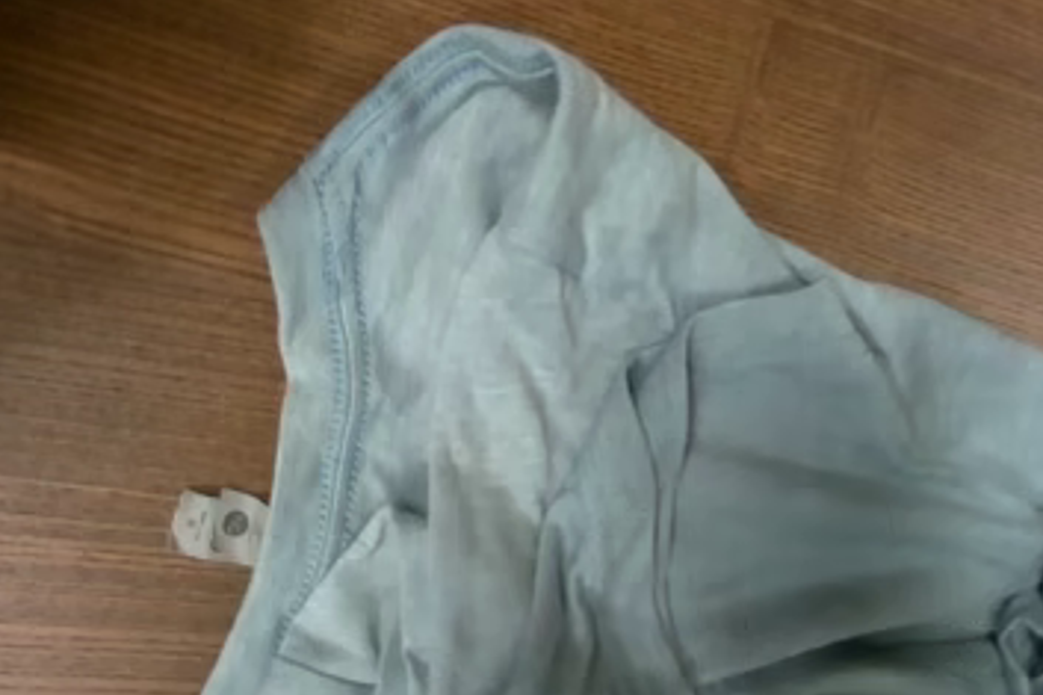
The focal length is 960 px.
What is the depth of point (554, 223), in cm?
24.5
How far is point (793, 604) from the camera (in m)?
0.283
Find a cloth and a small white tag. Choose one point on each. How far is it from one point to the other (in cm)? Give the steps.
Cloth: pixel (716, 521), depth ≈ 27.8 cm
Small white tag: pixel (220, 524), depth ≈ 23.6 cm
Difference across the image ≈ 12.7 cm
Depth difference = 27.8 − 23.6 = 4.2 cm
Distance = √(difference across the image² + depth difference²) = √(12.7² + 4.2²) = 13.4 cm
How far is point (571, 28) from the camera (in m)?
0.238
